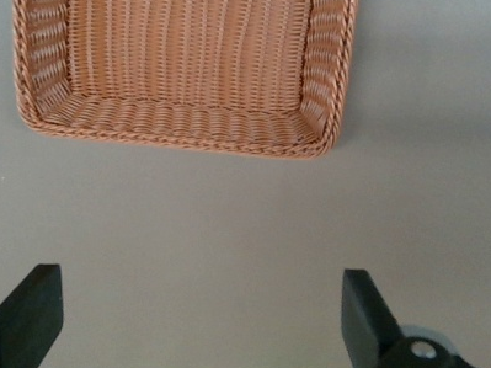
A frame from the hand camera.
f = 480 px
With 7in more along my pointing direction, would I still be short of the basket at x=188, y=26? Return a boolean.

true

Relative to the hand, does the basket fall on the left or right? Tell me briefly.

My answer: left.

Up or down from the gripper's aim in the wrist cam: how far to the basket? Tell me briefly.

A correction of 5.1in up.

